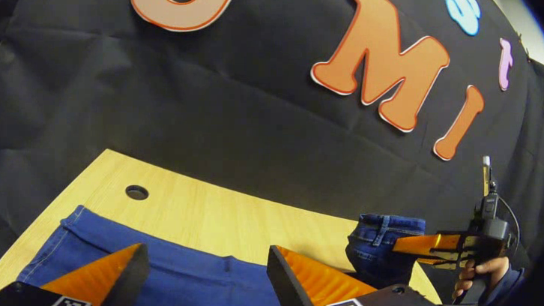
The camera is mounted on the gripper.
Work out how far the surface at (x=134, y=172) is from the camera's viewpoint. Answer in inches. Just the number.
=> 22.1
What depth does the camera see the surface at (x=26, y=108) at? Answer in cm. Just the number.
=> 38.2
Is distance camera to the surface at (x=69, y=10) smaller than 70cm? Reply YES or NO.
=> YES
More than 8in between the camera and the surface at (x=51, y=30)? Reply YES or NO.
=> YES
